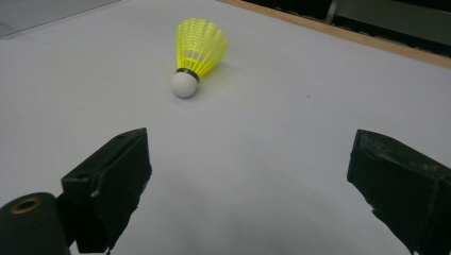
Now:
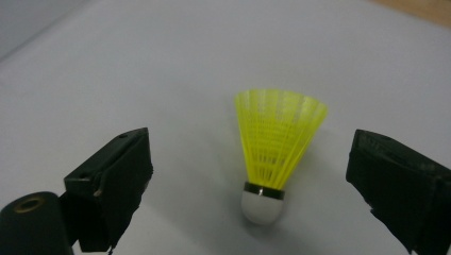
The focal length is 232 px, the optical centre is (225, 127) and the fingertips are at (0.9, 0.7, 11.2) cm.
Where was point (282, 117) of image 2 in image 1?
[205, 34]
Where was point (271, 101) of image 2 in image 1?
[200, 23]
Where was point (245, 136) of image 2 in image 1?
[180, 44]
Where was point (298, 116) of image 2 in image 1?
[213, 37]
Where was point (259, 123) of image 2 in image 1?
[191, 36]
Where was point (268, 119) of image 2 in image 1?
[197, 33]
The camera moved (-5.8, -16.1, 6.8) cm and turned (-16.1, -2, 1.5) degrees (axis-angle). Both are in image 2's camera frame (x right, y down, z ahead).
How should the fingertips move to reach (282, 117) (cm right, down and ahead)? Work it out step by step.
Same point in image 1: (205, 34)
Lens distortion: small
Without the rotation = (205, 34) rotated by (16.1, 2, -1.5) degrees = (207, -53)
Parallax in y = -53 - 117 = -170 px
Pixels from centre = -53 - 127 = -180 px
Depth = (focal length · move down - pixels from centre · move ahead) / parallax = (232 · (-16.1) - (-180) · 6.8) / (-170) = (-3735.2 - (-1224)) / (-170) = -2511.2 / (-170) = 14.8 cm
Right of the camera = (x - centre x) · depth / focal length = (282 - 225) · 14.8 / 232 = 3.6 cm
Down from the camera = (y - centre y) · depth / focal length = (117 - 127) · 14.8 / 232 = -0.6 cm
From the fingertips = (right, down, depth) - fingertips = (3.6, -0.6, 14.8) - (0.9, 0.7, 11.2) = (2.7, -1.3, 3.6) cm
If I closed now, would that point be between the fingertips? no
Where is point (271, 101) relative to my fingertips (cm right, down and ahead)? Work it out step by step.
Same point in image 1: (200, 23)
Lens distortion: small
Without the rotation = (200, 23) rotated by (16.1, 2, -1.5) degrees = (200, -68)
Parallax in y = -68 - 101 = -169 px
Pixels from centre = -68 - 127 = -195 px
Depth = (focal length · move down - pixels from centre · move ahead) / parallax = (232 · (-16.1) - (-195) · 6.8) / (-169) = (-3735.2 - (-1326)) / (-169) = -2409.2 / (-169) = 14.3 cm
Right of the camera = (x - centre x) · depth / focal length = (271 - 225) · 14.3 / 232 = 2.8 cm
Down from the camera = (y - centre y) · depth / focal length = (101 - 127) · 14.3 / 232 = -1.6 cm
From the fingertips = (right, down, depth) - fingertips = (2.8, -1.6, 14.3) - (0.9, 0.7, 11.2) = (1.9, -2.3, 3.1) cm
If I closed now, would that point be between the fingertips? no
